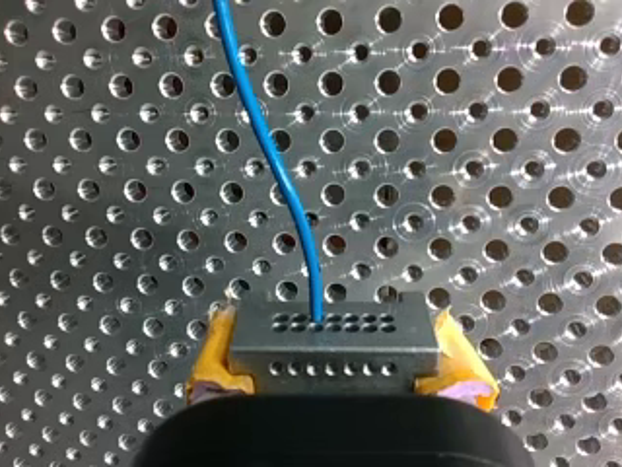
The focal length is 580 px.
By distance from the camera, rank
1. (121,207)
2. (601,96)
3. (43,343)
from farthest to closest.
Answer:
(43,343)
(121,207)
(601,96)

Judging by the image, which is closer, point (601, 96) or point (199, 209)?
point (601, 96)

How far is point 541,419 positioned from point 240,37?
0.186 metres

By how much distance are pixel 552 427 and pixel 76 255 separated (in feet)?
0.686

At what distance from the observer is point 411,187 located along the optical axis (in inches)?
8.42

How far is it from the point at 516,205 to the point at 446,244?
0.029 metres

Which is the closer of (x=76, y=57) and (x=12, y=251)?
(x=76, y=57)

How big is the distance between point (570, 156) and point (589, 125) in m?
0.012

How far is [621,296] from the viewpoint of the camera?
210 millimetres

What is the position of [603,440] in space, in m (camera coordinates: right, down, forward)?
(0.116, 0.082, 0.227)

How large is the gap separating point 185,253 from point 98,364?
0.237 ft

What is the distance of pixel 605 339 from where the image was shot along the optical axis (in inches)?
8.48

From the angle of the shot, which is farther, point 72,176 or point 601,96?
point 72,176

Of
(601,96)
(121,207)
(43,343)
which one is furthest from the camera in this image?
(43,343)

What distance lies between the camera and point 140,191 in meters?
0.243

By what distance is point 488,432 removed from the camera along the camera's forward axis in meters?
0.082

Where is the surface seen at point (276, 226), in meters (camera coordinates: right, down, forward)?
(-0.013, -0.003, 0.229)

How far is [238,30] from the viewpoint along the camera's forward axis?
21.0 centimetres

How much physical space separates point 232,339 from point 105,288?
0.147 m

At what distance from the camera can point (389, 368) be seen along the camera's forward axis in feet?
0.398

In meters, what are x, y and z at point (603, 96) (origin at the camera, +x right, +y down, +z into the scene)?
(0.096, -0.045, 0.192)

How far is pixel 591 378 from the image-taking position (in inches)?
8.70

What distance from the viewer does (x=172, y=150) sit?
22.8 cm
